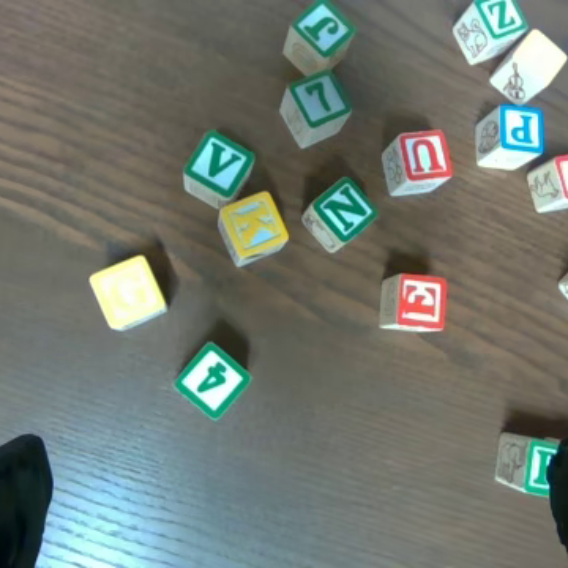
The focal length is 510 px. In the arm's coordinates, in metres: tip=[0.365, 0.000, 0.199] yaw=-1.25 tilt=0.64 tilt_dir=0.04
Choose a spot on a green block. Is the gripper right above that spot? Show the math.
Green block: pixel (213, 381)
Going straight down, the gripper lands at: (223, 402)
Offset right in the picture ≈ -0.006 m
Offset up in the picture ≈ 0.010 m
Picture right, in the arm's axes = (cos(yaw), sin(yaw)) = (cos(-1.25), sin(-1.25)) = (0.315, -0.949)
Picture up, in the arm's axes = (-sin(yaw), cos(yaw)) = (0.949, 0.315)
Move = offset right × picture right + offset up × picture up = -0.006 × (0.315, -0.949) + 0.010 × (0.949, 0.315) = (0.008, 0.009) m
Goal = tip + move = (0.365, 0.000) + (0.008, 0.009) = (0.373, 0.009) m
Distance to move = √(0.008² + 0.009²) = 0.012 m
Lined up (within 0.02 m)? 0.012 < 0.02, so yes
